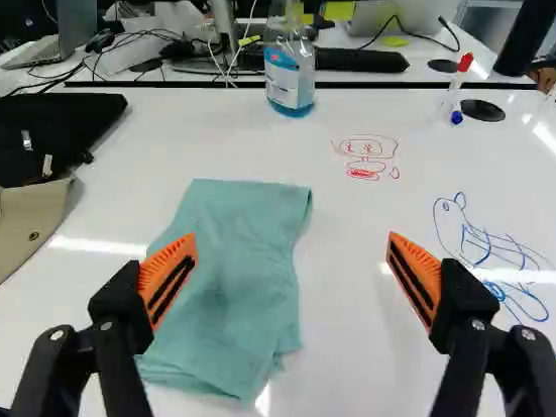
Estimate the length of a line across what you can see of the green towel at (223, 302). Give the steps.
Real span ≈ 22.2 cm
Edge pixels: (216, 392), (234, 182)
Span in the image = √((234 - 216)² + (392 - 182)²) = 211 px
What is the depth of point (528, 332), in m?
0.10
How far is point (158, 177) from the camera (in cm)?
38.5
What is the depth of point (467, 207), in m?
0.33
